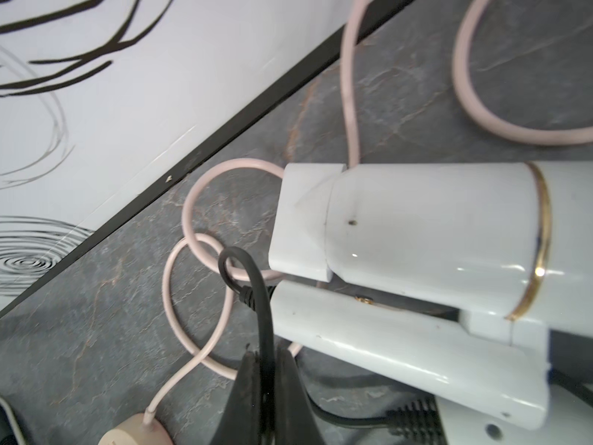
Depth check: is point (31,91) in front of the white dryer located at (420,239) from the camera's point of view? Write 1 for yes and 0 for no. 0
Need depth of point (301,54) from the camera. Measure in centimeters. 23.6
Order point (186,64) and point (113,354) by distance to the camera: which is closest? point (186,64)
What's the distance between point (521,58) and point (58,16), in centimeters? 28.4
